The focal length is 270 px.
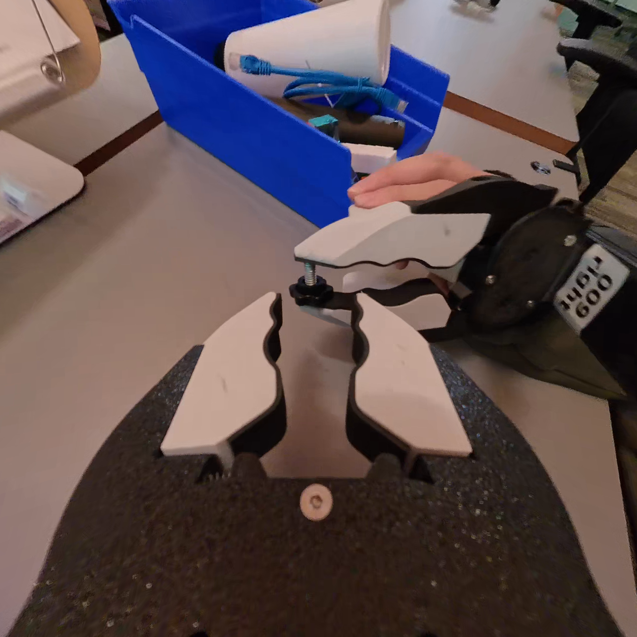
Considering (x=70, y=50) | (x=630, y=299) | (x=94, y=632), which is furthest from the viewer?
(x=70, y=50)

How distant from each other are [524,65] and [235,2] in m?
0.681

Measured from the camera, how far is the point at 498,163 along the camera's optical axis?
0.432m

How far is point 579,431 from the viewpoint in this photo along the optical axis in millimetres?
244

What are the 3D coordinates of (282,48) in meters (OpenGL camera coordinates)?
(-0.039, 0.288, -0.286)

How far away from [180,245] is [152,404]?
23.3cm

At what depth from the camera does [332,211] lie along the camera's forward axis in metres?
0.269

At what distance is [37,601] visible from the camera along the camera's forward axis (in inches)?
1.62

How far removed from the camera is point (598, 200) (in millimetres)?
1827

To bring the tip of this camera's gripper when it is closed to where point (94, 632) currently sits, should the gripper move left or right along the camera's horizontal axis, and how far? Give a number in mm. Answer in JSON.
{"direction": "left", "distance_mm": 30}

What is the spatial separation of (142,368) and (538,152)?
67.1 cm

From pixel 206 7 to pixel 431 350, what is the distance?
0.458 m

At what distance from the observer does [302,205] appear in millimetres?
292

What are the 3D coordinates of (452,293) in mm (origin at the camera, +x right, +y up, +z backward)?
(82, 16, -163)

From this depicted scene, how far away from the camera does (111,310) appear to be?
0.734ft

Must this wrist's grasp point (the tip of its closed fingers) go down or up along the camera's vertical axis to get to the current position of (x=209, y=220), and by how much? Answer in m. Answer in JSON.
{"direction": "up", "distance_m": 0.093}

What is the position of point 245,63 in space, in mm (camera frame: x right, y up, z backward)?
(-69, 240, -251)

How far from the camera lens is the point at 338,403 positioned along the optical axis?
8.70 inches

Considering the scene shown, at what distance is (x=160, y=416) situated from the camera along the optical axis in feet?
0.224

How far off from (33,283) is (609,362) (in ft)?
1.267

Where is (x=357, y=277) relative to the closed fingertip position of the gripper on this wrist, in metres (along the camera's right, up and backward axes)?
(0.029, 0.019, -0.052)

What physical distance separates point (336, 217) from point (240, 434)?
0.813 ft

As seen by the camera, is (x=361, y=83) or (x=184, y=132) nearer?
(x=361, y=83)

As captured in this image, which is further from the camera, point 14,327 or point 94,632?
point 14,327

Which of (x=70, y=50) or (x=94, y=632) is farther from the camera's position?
(x=70, y=50)

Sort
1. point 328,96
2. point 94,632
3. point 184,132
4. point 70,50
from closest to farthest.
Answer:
1. point 94,632
2. point 70,50
3. point 328,96
4. point 184,132

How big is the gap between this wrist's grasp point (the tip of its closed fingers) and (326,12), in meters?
0.323
